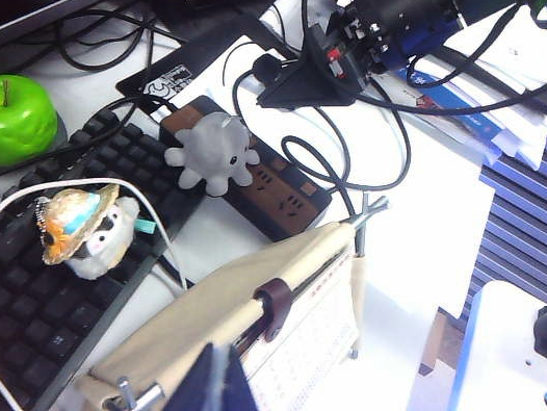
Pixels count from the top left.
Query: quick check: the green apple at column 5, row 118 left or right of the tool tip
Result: Left
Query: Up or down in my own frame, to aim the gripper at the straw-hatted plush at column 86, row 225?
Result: Down
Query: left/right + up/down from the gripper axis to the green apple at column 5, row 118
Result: Left by 21.3 centimeters and down by 8.2 centimeters
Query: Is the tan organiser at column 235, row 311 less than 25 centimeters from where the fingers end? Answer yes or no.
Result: Yes
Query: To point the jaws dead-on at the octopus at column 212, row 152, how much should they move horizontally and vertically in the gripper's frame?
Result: Left by 4.3 centimeters and down by 12.3 centimeters
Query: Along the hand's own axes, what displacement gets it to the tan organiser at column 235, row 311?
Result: Left by 0.9 centimeters, down by 12.7 centimeters and forward by 13.1 centimeters
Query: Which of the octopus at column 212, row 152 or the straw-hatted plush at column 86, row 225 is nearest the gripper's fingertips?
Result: The straw-hatted plush
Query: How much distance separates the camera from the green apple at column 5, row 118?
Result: 40.0 centimeters
